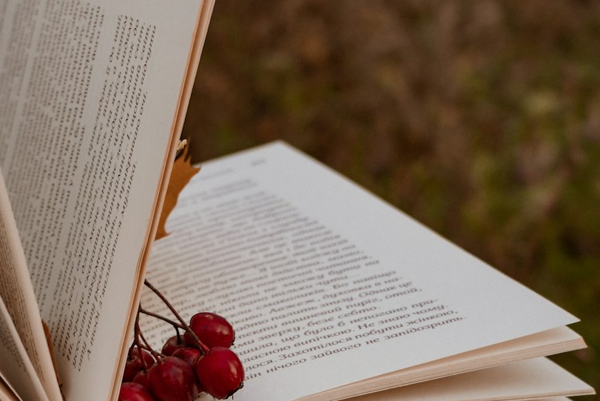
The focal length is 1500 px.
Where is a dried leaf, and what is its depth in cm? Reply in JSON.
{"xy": [176, 184], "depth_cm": 40.4}
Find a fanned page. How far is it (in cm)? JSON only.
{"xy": [89, 120], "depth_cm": 39.5}
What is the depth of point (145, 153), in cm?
35.9
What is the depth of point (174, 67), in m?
0.353
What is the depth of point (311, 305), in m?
0.410
